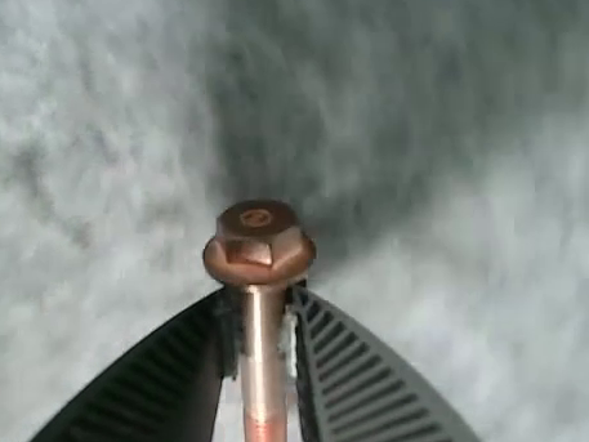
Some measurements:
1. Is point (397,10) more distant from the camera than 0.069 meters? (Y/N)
Y
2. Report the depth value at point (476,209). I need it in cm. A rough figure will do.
around 11 centimeters
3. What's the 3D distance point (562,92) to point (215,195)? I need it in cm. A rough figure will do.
around 7 centimeters
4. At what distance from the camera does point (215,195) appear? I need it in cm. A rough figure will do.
around 12 centimeters
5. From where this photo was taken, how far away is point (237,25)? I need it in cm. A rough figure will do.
around 10 centimeters
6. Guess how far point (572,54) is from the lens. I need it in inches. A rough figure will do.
around 4 inches
